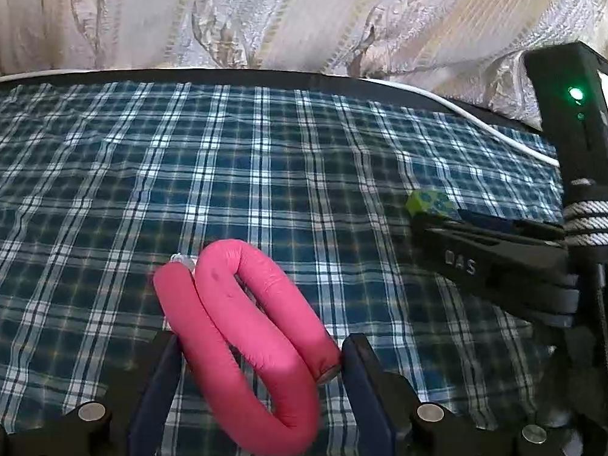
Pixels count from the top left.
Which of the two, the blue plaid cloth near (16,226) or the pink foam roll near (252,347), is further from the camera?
blue plaid cloth

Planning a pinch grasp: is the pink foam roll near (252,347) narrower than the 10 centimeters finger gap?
yes

